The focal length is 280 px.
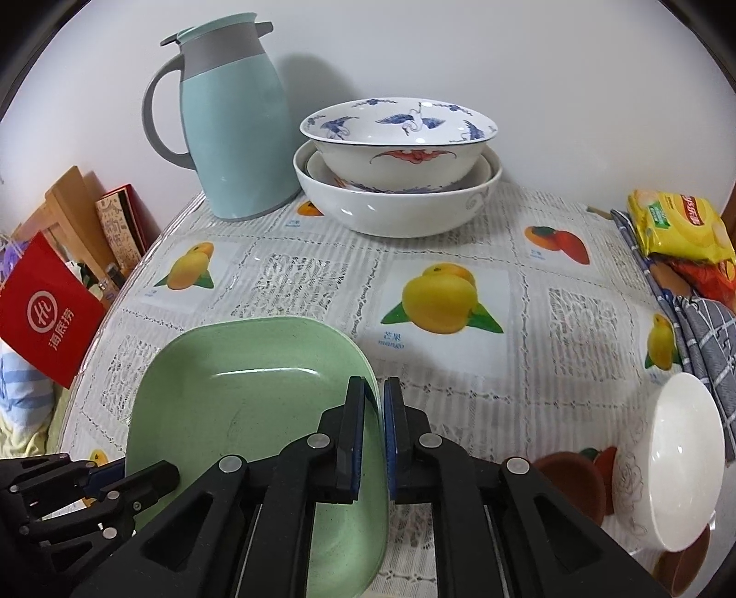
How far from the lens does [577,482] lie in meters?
0.107

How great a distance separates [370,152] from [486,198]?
102 millimetres

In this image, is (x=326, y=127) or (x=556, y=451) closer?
(x=556, y=451)

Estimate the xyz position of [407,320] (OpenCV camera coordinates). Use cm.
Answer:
(2.3, 0.5, 19.7)

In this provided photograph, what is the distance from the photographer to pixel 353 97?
0.282 meters

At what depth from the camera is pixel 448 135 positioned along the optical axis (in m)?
0.261

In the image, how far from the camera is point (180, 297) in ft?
0.731

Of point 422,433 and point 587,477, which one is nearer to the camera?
point 422,433

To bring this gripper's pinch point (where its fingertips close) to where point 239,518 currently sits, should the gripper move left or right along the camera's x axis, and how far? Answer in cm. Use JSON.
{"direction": "left", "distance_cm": 3.2}

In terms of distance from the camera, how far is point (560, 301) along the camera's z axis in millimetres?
204

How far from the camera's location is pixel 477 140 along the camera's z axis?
167 millimetres

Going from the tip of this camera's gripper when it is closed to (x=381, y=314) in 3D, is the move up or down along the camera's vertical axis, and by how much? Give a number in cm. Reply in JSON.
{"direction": "up", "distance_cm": 3.6}

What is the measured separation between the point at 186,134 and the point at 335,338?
278mm

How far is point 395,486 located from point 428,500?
0.011m

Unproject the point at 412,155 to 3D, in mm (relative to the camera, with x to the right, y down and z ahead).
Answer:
(27, -109, 173)

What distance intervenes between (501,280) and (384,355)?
0.117 m

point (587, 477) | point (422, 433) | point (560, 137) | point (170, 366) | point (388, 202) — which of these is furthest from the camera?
point (560, 137)

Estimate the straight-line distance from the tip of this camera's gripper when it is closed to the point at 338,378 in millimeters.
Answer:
23

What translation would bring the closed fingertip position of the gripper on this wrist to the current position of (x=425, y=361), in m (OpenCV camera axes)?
(0.033, -0.005, 0.052)

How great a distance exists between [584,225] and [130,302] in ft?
1.788

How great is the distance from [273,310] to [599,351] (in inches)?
10.44

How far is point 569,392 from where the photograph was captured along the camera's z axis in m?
0.161

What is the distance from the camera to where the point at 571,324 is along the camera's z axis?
0.191m

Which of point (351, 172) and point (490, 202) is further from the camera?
point (490, 202)

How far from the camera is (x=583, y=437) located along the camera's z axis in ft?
0.464

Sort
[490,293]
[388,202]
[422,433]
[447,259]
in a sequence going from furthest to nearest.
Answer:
[447,259], [490,293], [388,202], [422,433]

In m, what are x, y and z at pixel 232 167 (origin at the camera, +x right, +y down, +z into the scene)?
(-0.147, -0.152, 0.241)
